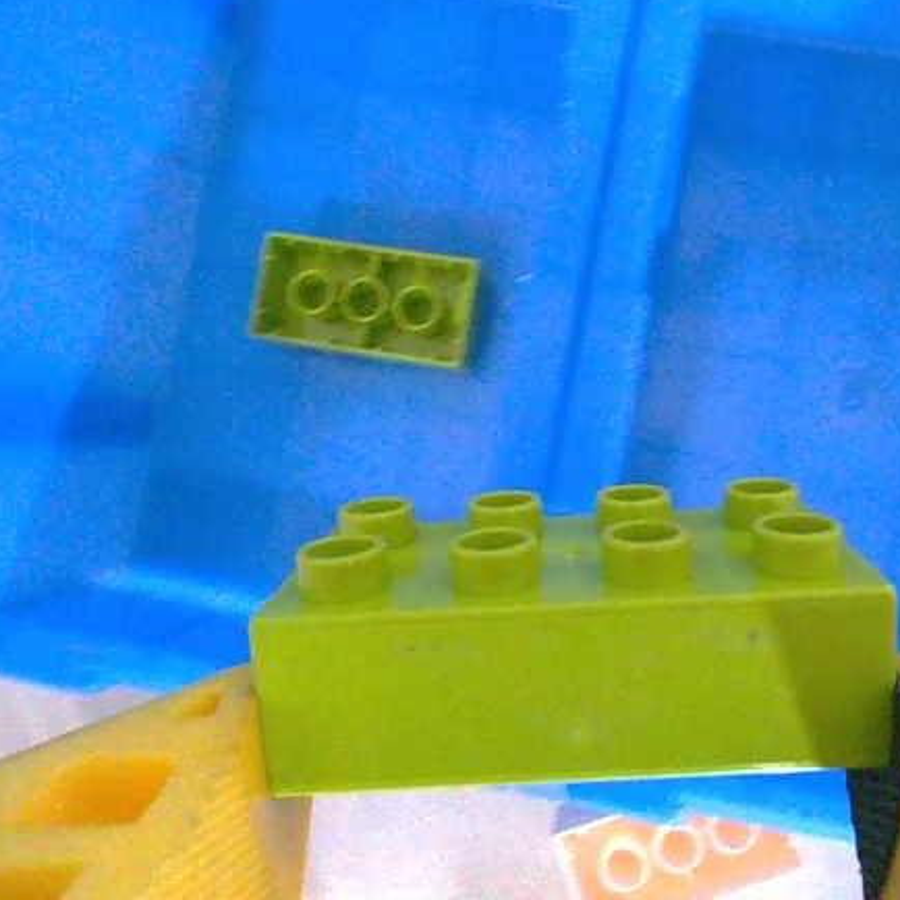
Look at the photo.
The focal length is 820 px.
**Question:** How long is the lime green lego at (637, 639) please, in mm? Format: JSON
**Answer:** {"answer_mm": 61}

